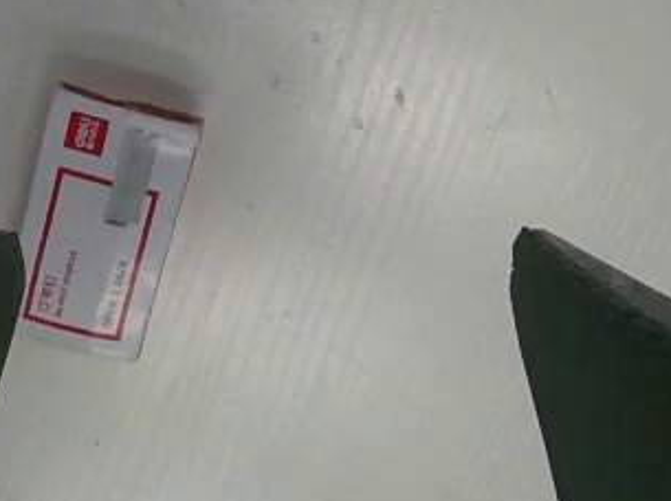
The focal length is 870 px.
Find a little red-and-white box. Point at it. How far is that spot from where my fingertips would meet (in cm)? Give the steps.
Where the fingertips would meet: pixel (258, 242), depth ≈ 14.9 cm
Little red-and-white box: pixel (117, 157), depth ≈ 22.0 cm
Ahead = object depth - fingertip depth = 22.0 - 14.9 = 7.1 cm
Right of the fingertips ≈ -3.6 cm
Down from the fingertips ≈ -1.3 cm
Distance = √(ahead² + right² + down²) = √(7.1² + (-3.6)² + (-1.3)²) = 8.1 cm
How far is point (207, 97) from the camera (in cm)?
23.2
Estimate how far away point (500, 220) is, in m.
0.251
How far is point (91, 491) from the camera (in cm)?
25.5
